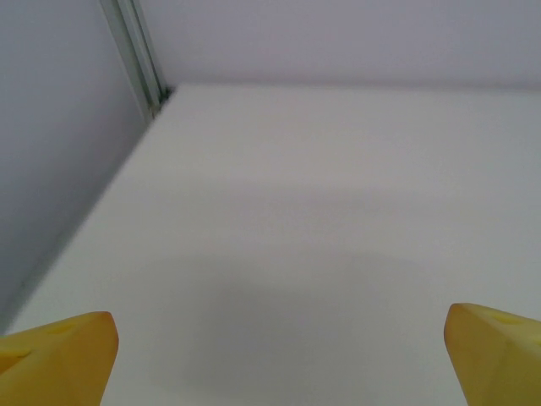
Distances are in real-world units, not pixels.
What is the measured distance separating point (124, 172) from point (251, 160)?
0.440ft

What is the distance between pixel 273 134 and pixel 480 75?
0.31 meters

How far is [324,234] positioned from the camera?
28.1 centimetres

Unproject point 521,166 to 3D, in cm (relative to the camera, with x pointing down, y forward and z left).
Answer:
(-3.7, 33.1, -25.6)

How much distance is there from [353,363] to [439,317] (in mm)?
70

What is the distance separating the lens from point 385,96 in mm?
436

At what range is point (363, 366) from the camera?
207mm

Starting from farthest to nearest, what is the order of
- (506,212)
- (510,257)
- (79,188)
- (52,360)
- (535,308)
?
(79,188) > (506,212) > (510,257) > (535,308) > (52,360)

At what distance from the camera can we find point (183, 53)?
0.47 meters

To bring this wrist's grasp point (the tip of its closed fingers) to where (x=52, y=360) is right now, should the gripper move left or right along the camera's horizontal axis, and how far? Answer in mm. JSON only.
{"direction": "left", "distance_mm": 48}

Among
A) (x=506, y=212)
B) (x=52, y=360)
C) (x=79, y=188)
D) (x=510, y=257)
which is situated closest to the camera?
(x=52, y=360)

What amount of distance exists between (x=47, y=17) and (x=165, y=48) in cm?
15.3

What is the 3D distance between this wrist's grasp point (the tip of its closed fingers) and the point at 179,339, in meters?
0.15

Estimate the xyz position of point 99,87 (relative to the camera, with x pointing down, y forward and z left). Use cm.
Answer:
(-15.0, 42.8, 21.9)

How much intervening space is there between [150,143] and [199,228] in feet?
0.50

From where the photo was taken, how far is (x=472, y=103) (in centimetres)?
41.6

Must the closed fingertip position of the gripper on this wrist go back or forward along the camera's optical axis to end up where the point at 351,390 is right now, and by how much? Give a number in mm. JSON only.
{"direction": "forward", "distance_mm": 105}

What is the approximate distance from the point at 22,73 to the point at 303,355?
36.4 cm

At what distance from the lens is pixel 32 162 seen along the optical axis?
1.103 feet

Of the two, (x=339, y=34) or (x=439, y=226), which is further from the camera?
(x=339, y=34)

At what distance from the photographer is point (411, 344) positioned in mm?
215

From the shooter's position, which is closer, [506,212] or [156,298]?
[156,298]

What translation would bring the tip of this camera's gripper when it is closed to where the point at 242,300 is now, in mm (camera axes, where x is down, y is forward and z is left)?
(36, 148, 21)

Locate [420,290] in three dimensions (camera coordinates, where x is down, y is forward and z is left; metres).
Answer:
(0.064, 0.242, -0.112)

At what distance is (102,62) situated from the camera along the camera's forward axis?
1.412 ft

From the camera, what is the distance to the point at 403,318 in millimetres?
228

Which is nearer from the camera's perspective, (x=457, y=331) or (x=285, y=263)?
(x=457, y=331)
